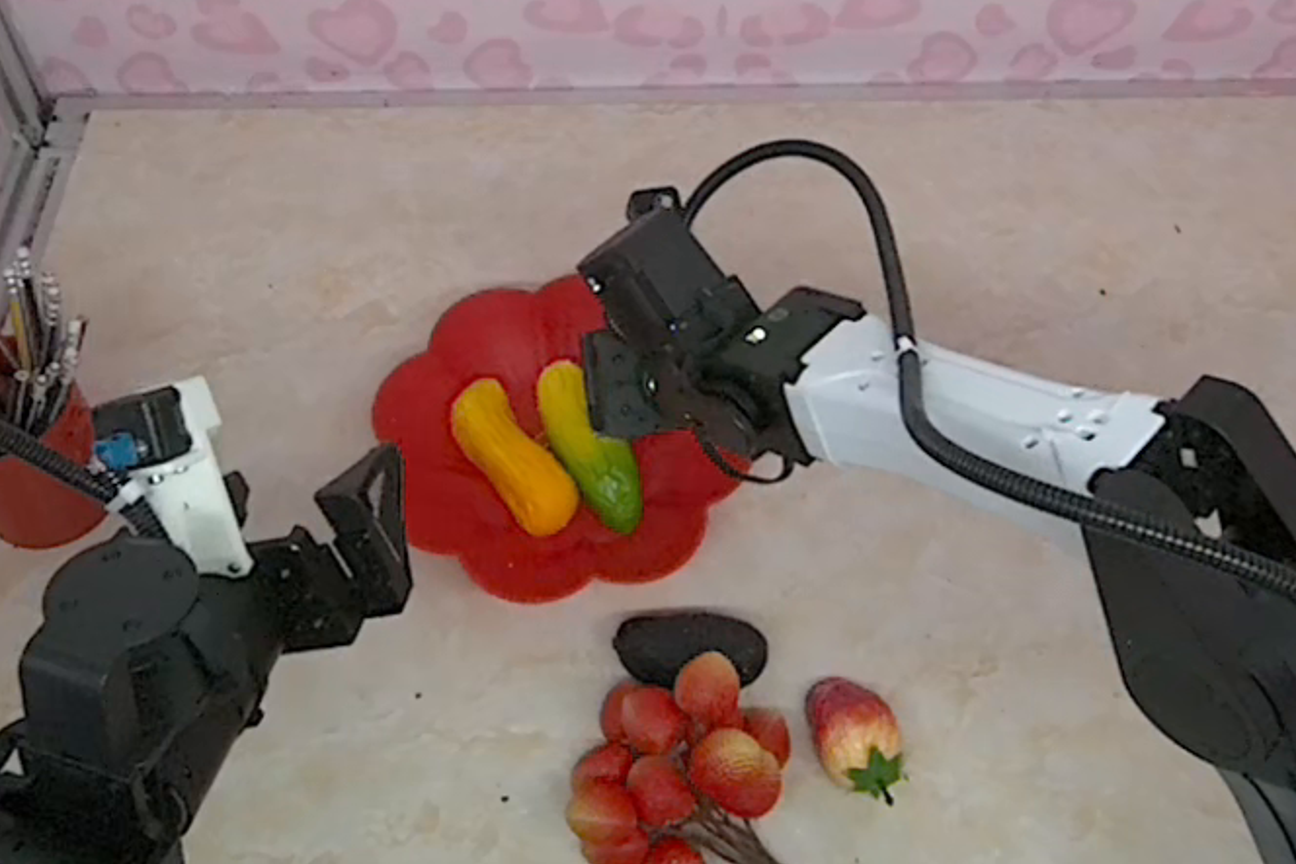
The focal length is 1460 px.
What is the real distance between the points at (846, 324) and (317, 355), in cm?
49.9
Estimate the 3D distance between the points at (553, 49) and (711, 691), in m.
0.60
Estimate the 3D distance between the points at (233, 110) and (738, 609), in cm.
61.3
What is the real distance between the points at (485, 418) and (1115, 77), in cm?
63.9
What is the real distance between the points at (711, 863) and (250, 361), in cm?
48.6
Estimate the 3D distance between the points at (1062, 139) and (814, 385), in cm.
61.1
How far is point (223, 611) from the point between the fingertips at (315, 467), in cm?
12.5
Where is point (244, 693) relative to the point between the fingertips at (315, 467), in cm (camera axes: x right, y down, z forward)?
0.0, 7.6, -12.9
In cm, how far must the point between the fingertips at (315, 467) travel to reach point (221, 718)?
16.8
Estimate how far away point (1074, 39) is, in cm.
123.9
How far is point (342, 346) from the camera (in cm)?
108.1
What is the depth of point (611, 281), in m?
0.79
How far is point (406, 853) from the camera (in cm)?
84.8
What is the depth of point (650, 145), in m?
1.21
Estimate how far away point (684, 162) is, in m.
1.20
